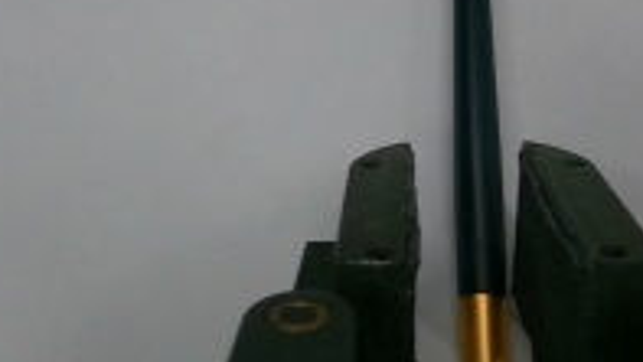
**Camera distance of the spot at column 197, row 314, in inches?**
4.7

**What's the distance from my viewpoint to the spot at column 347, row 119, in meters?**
0.129

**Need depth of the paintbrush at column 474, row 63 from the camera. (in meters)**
0.125

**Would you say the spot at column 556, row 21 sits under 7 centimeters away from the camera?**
no

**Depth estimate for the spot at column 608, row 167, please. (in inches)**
4.7

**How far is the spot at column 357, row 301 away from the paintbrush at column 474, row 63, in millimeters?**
66

